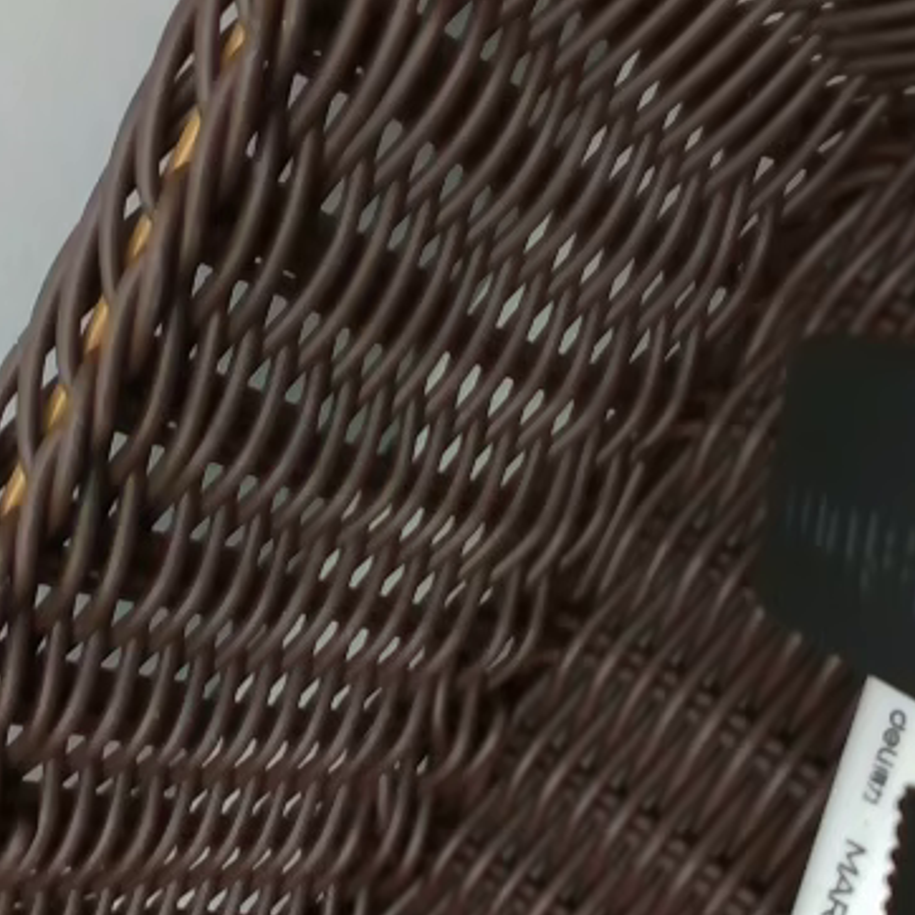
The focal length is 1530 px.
> my fingertips and the dark basket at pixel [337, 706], less than 0.05 m apart? True or false?
False
